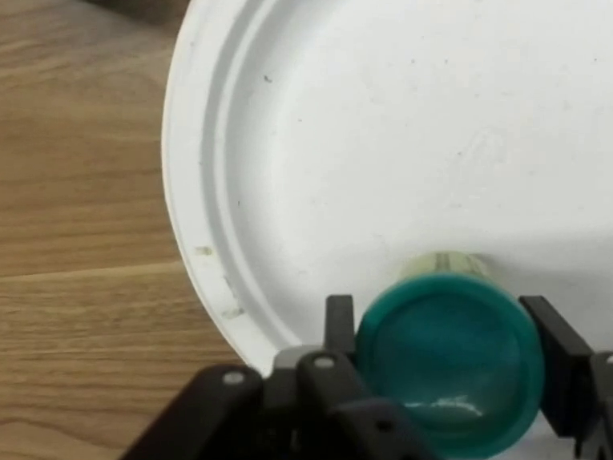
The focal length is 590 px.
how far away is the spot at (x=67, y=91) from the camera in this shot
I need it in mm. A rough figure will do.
From where the picture was taken, the spot at (x=67, y=91) is about 239 millimeters away.
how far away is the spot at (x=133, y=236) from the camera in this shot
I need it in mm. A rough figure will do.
From where the picture was taken, the spot at (x=133, y=236) is about 247 millimeters away.
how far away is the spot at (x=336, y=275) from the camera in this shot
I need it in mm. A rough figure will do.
From where the picture was taken, the spot at (x=336, y=275) is about 228 millimeters away.
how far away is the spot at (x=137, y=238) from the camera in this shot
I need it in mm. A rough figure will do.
From where the picture was taken, the spot at (x=137, y=238) is about 247 millimeters away.
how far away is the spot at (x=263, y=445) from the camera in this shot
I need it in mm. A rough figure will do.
From where the picture was taken, the spot at (x=263, y=445) is about 114 millimeters away.
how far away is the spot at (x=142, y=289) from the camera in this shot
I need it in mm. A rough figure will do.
From where the picture was taken, the spot at (x=142, y=289) is about 252 millimeters away.
